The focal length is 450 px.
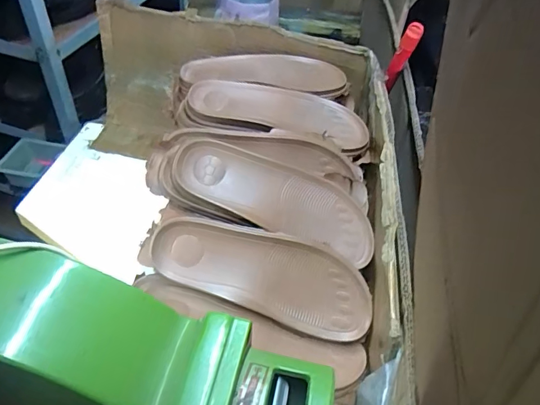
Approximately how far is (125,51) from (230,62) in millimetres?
285

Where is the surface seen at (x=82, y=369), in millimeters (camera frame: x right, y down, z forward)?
(-94, 84, 227)

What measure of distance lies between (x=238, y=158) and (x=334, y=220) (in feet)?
0.464

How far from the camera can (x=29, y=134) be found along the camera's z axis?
1.157 m

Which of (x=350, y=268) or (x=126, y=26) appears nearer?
(x=350, y=268)

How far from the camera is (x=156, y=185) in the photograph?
563 millimetres

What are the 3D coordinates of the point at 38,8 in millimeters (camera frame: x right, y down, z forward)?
(-473, -398, 919)

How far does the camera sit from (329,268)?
0.508m

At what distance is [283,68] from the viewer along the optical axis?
2.404 ft

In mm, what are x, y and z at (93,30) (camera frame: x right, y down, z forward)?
(-415, -405, 1054)

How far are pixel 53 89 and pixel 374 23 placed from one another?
959 mm

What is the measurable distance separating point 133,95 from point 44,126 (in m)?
0.361

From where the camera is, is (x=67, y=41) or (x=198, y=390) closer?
(x=198, y=390)

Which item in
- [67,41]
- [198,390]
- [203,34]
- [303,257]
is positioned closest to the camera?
[198,390]

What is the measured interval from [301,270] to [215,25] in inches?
20.66

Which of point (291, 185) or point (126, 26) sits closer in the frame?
point (291, 185)

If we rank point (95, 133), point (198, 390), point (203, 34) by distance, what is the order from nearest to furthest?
point (198, 390) → point (203, 34) → point (95, 133)

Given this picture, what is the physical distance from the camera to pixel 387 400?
34.0cm

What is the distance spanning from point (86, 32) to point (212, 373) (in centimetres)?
103.1

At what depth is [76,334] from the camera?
0.234 metres

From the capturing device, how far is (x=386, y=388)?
34.1 cm

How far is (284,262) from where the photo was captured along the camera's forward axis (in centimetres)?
51.2

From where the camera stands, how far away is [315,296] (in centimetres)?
51.1
